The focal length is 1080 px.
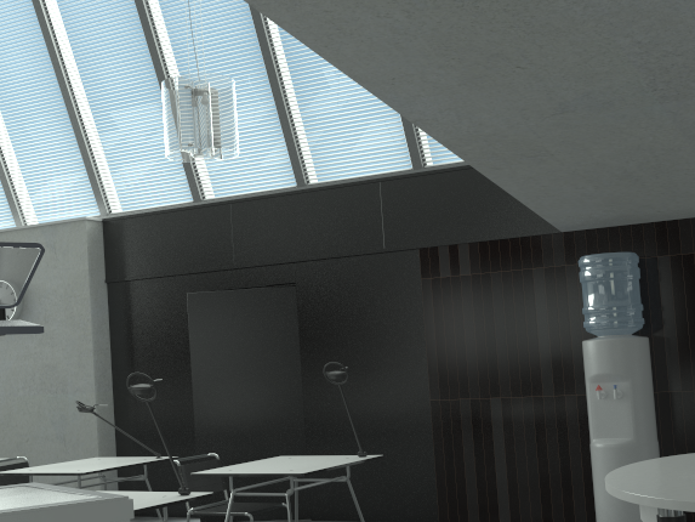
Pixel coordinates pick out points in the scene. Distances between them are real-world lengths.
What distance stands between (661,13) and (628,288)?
2803mm

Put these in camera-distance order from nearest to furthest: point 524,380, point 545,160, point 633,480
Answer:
point 633,480 → point 545,160 → point 524,380

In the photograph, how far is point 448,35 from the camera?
437 centimetres

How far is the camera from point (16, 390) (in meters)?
9.37

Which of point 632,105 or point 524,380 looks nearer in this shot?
point 632,105

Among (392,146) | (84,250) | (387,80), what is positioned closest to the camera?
(387,80)

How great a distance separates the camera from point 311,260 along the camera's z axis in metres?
8.23

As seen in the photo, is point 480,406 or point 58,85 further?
point 58,85

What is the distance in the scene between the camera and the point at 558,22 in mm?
4240

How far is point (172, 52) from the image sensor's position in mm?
8474

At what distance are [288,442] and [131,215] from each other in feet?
7.84

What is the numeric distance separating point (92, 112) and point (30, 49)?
0.78 meters

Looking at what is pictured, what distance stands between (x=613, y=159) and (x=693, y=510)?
3.10m

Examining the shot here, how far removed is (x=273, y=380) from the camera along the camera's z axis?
27.3 ft

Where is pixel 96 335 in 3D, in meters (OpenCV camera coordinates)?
(-2.11, 0.63, 9.02)

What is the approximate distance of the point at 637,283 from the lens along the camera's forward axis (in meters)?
6.73

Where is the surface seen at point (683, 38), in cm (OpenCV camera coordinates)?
(135, -89, 435)

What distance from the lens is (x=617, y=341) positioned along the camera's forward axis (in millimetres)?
6587

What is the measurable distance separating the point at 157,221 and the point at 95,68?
134 centimetres

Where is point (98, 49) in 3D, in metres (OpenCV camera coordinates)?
(-2.02, -1.71, 8.82)

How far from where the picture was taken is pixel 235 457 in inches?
328

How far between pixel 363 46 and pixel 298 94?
12.1 feet
